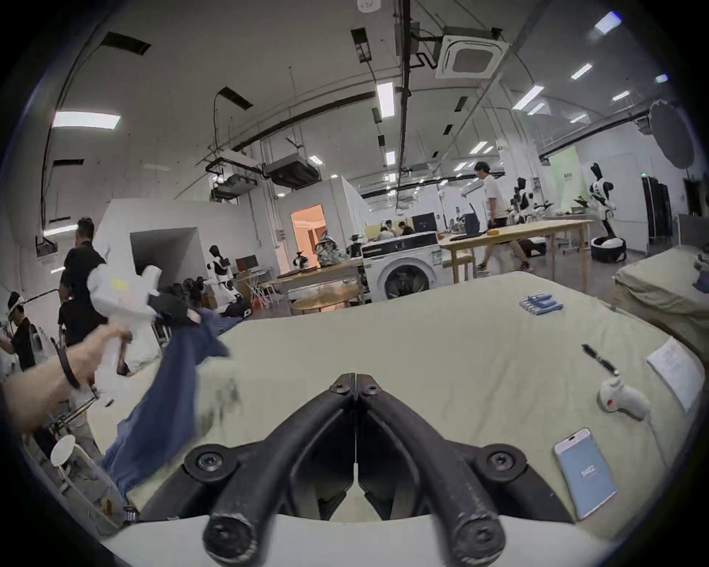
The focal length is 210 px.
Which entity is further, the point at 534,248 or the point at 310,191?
the point at 310,191

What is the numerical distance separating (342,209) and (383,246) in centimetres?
524.3

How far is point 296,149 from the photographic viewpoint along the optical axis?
22.988ft

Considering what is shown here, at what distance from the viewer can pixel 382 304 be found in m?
1.048

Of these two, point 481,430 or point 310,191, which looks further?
point 310,191

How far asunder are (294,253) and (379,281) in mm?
5684

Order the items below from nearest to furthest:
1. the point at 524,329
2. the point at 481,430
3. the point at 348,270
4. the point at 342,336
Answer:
1. the point at 481,430
2. the point at 524,329
3. the point at 342,336
4. the point at 348,270

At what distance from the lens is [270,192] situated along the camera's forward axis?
242.67 inches

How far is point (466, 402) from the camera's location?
0.327 meters

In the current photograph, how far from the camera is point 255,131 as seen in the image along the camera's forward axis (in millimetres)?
4814

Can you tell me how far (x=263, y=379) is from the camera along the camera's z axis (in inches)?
22.37

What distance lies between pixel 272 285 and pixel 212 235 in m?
4.378

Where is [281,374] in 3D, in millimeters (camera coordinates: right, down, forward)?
(-226, 281, 586)

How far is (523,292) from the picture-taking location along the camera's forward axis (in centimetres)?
68.2

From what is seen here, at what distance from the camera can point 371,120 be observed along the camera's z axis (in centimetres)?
608.8

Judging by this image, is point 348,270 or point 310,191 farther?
point 310,191

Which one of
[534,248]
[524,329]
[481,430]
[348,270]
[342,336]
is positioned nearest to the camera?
[481,430]

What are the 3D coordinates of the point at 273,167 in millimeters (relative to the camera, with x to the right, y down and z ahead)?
(-2162, -3112, 4827)

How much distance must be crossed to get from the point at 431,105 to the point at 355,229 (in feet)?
17.676

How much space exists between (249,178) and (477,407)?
6843mm

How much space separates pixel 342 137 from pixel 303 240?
4446 mm

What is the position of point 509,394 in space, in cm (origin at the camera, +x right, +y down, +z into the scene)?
(30.0, 21.5, 29.5)

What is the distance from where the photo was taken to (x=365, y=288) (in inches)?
77.04
